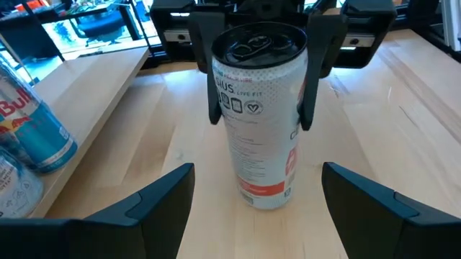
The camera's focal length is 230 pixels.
**Question:** For alignment with the pale canned beverage at 21,185, is a left correction of the hand required? Return a boolean.
**Answer:** True

**Question:** Tell me how far into the scene the pale canned beverage at 21,185 sits, measured from the camera. (Unit: mm) Roughly is fine.
**Answer:** 200

**Question:** Is the can at 260,50 less than 40 millimeters from the gripper's fingertips? Return a boolean.
**Answer:** False

